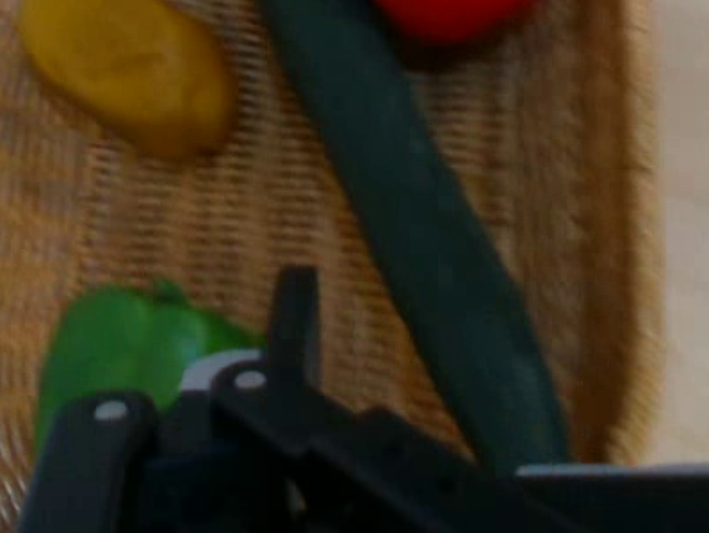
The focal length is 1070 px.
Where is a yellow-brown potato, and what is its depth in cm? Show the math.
Pixel: (141, 65)
Edge pixels: (93, 113), (171, 5)
Apparent size = √((171 − 93)² + (113 − 5)²) = 133 px
True size ≈ 4.8 cm
Distance from the camera = focal length × true size ÷ apparent size = 1070 × 4.8 ÷ 133 = 38.6 cm
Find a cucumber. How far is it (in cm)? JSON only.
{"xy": [456, 298], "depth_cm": 33.1}
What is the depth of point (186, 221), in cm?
41.4
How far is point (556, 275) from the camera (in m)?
0.357
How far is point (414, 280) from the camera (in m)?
0.339
